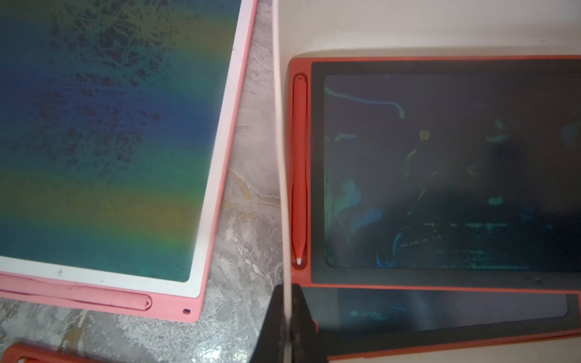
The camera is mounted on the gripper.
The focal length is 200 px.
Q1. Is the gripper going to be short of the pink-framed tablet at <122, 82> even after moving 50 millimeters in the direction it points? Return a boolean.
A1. true

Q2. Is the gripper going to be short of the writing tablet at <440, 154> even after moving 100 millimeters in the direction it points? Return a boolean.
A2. false

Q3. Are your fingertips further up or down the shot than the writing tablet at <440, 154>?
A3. down

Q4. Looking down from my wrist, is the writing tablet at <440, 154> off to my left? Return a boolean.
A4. false

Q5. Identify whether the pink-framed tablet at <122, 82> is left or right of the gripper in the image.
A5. left

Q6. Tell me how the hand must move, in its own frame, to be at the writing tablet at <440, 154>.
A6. 104 millimeters to the right, 39 millimeters up, 69 millimeters forward

